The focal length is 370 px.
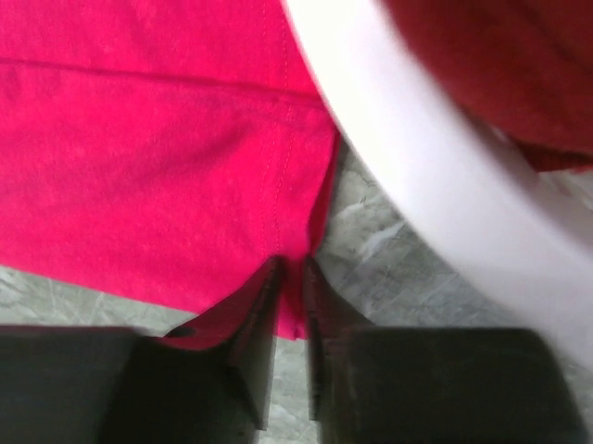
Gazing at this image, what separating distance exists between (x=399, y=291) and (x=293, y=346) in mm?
58

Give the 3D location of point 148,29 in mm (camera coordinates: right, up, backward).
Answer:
(-56, 70, -131)

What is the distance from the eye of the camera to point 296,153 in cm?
13.2

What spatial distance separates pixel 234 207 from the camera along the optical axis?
146 millimetres

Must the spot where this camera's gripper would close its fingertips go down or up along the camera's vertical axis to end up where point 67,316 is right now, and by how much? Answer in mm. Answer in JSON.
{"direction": "down", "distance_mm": 37}

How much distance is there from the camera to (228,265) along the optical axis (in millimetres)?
157

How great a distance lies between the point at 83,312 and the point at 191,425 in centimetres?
18.5

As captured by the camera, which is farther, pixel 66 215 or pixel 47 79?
pixel 66 215

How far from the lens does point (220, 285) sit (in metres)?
0.160

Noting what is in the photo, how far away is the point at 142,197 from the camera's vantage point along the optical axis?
15.5 centimetres

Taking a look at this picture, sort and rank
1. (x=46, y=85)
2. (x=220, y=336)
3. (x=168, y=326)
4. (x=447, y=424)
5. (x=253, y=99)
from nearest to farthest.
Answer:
(x=447, y=424) → (x=220, y=336) → (x=253, y=99) → (x=46, y=85) → (x=168, y=326)

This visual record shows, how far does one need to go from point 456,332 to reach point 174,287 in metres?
0.149

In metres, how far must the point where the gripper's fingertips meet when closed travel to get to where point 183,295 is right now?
0.053

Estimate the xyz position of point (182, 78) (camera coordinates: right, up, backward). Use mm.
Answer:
(-45, 53, -135)

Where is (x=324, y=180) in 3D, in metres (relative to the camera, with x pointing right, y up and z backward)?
(0.008, 0.014, -0.133)

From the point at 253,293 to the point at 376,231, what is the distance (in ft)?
0.189

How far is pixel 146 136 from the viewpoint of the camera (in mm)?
141

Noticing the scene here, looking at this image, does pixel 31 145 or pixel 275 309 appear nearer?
pixel 275 309

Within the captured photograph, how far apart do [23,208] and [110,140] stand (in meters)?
0.065

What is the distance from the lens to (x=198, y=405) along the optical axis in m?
0.053

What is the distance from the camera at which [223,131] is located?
0.136 m

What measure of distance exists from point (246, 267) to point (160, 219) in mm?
43

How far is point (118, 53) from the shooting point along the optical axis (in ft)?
0.451

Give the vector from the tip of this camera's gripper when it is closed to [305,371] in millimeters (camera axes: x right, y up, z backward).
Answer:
(6, -54, -24)

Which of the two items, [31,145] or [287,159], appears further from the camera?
[31,145]

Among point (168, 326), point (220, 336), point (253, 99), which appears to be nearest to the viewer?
point (220, 336)

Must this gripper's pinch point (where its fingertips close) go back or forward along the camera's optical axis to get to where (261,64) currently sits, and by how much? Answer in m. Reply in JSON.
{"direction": "back", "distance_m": 0.023}
